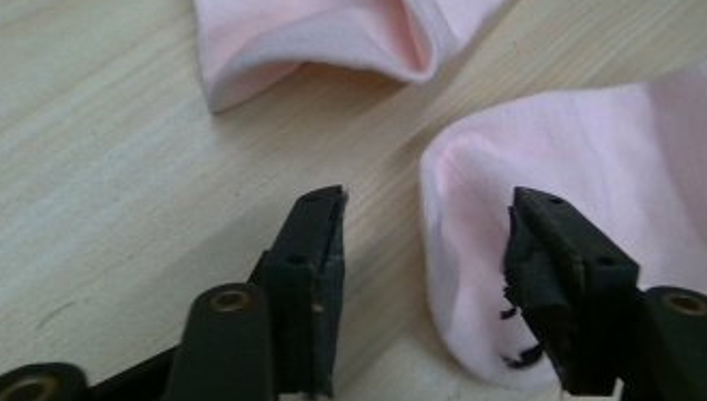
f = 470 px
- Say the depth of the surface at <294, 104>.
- 14.0 centimeters.
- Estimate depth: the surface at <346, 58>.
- 12.2 centimeters.
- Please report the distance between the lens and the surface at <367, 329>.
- 12.7 centimeters.
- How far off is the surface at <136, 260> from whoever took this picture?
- 12.1 centimeters.
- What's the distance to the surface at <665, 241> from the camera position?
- 12.2 centimeters.
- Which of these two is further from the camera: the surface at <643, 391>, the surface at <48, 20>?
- The surface at <48, 20>.
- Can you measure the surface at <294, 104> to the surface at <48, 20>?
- 6.9 centimeters.
